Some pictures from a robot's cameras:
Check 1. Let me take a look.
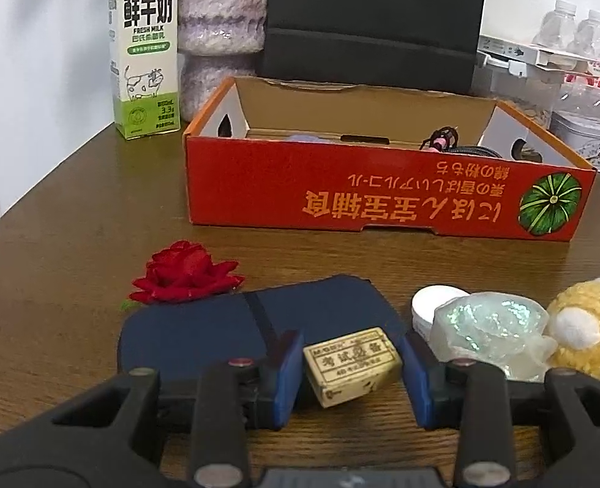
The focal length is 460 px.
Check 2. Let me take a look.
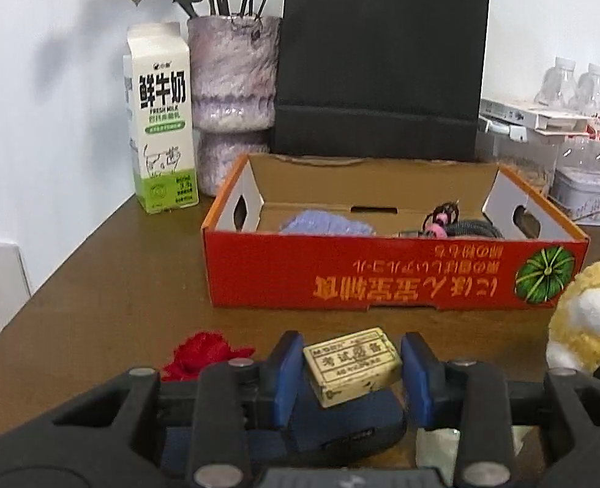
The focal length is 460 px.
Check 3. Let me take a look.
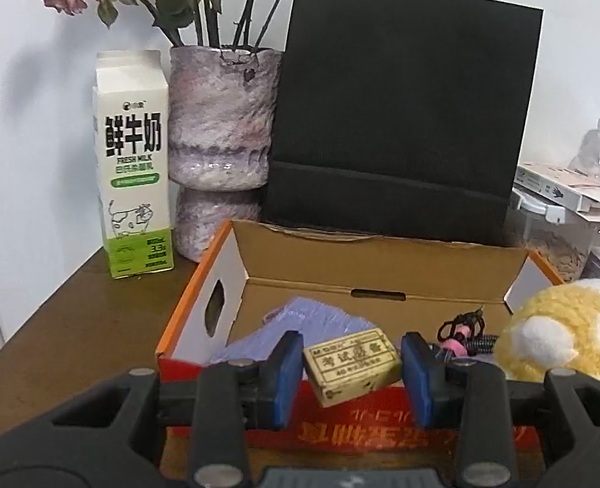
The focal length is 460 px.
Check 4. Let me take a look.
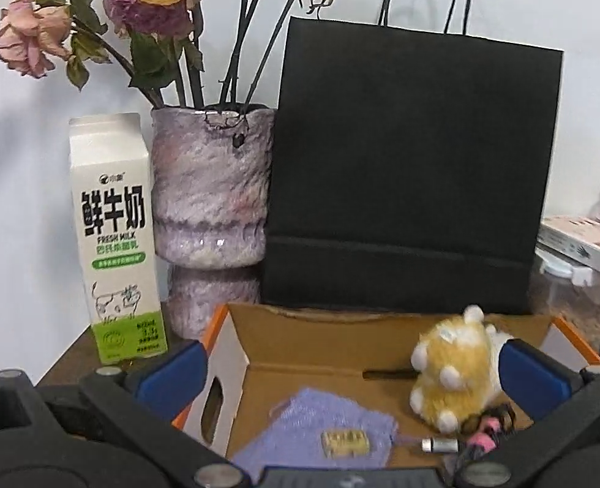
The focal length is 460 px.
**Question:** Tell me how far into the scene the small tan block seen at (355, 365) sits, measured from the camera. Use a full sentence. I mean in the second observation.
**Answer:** The small tan block seen at (355, 365) sits 14.6 centimeters from the camera.

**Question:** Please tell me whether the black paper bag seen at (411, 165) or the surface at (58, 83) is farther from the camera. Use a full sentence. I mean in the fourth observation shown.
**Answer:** Looking at the black paper bag seen at (411, 165) and the surface at (58, 83), the one further back is the surface at (58, 83).

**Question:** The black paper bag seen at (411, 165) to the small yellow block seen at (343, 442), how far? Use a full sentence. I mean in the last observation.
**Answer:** The 3D distance between the black paper bag seen at (411, 165) and the small yellow block seen at (343, 442) comes to 23.8 centimeters.

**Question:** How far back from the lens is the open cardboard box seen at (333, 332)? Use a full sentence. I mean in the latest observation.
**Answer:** The distance from the camera to the open cardboard box seen at (333, 332) is 41.5 centimeters.

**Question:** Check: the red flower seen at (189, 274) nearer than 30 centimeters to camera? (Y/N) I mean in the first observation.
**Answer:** Y

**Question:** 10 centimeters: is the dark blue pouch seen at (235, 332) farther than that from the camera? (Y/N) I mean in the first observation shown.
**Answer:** Y

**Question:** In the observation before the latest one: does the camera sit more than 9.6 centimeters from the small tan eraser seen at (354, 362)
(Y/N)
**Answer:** Y

